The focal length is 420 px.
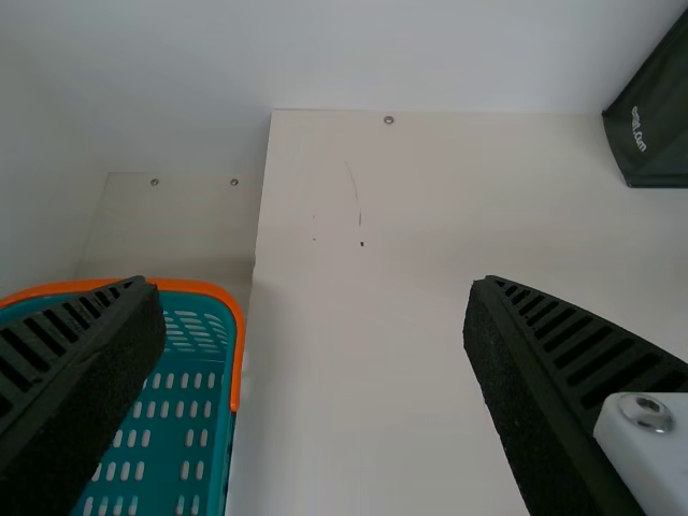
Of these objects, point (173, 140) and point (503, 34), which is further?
point (173, 140)

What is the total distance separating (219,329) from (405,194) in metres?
0.28

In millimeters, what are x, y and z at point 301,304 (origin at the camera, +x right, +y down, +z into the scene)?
(-47, 59, 469)

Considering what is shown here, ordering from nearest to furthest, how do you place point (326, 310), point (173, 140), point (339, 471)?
point (339, 471) → point (326, 310) → point (173, 140)

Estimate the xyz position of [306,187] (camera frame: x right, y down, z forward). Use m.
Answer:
(-0.048, -0.083, 0.544)

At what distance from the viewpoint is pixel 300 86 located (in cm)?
57.7

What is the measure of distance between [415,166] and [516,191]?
135mm

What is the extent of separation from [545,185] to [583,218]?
0.06 m

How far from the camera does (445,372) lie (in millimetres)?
435

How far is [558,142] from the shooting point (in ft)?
1.91

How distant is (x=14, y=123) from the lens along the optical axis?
0.55 meters

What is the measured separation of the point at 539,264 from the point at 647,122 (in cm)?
22.2

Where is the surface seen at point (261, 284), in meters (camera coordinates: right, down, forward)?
(-0.094, 0.038, 0.480)

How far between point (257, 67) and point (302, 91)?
69 millimetres

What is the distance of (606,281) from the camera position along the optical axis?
0.48 meters

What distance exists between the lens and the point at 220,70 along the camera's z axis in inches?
21.95

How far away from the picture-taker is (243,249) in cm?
67.4

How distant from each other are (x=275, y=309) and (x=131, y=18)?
386mm

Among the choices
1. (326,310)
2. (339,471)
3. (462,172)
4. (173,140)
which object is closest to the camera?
(339,471)

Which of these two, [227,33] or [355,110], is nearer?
[227,33]

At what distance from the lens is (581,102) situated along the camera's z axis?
590mm

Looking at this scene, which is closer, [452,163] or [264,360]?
[264,360]

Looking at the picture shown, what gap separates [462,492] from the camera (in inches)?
15.11
